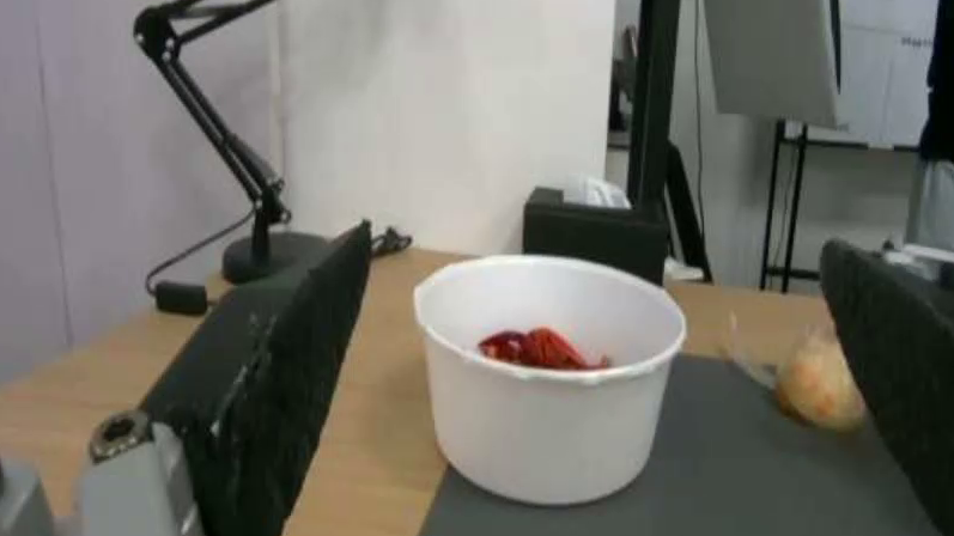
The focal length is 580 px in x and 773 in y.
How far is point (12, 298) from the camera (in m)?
1.052
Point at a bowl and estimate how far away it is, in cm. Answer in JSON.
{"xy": [544, 438], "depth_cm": 41.4}
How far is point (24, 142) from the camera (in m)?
0.994
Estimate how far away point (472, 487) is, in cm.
45.0
